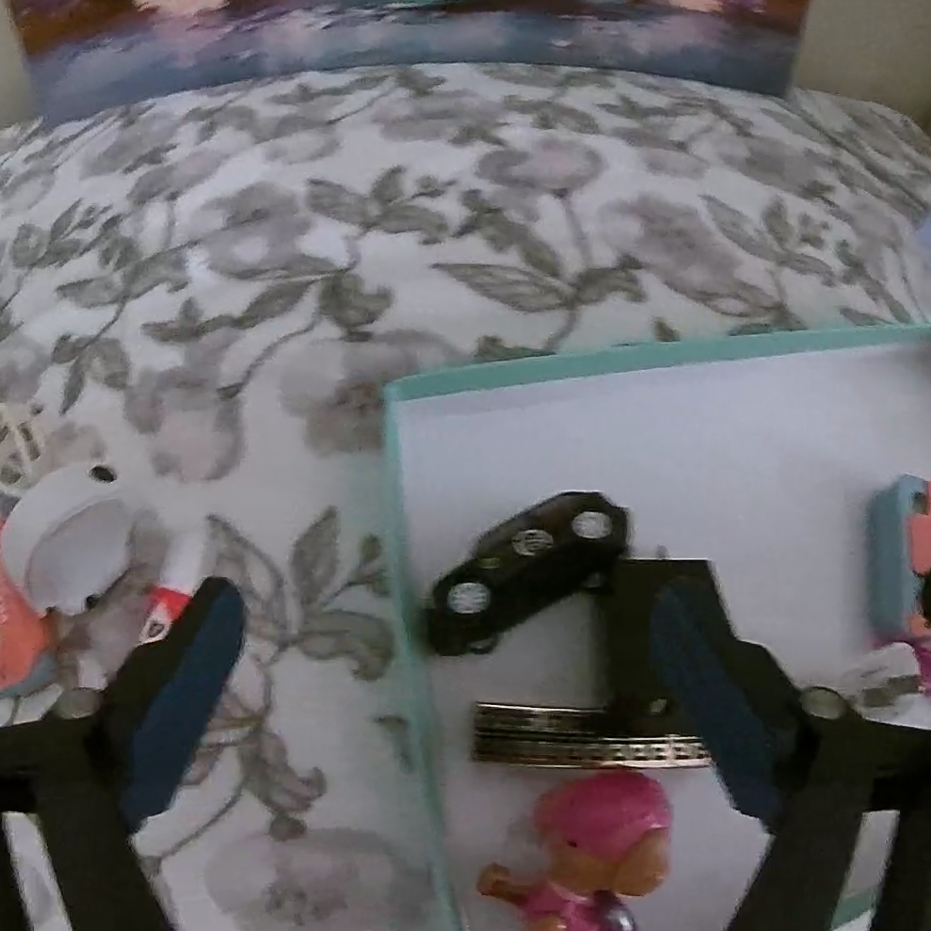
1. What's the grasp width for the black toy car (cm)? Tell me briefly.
Width-wise, the black toy car comes in at 3.1 cm.
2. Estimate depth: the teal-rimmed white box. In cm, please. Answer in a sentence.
The camera is separated from the teal-rimmed white box by 18.3 cm.
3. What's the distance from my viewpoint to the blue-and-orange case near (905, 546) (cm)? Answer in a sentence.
The blue-and-orange case near (905, 546) is at a depth of 17.4 cm.
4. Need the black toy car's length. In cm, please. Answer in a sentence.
The true length of the black toy car, not its pixel size, is 7.2 cm.
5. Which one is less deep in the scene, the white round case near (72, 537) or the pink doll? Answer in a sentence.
Between the white round case near (72, 537) and the pink doll, the one more in the foreground is the pink doll.
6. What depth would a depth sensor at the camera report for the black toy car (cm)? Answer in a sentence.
The camera is separated from the black toy car by 16.7 cm.
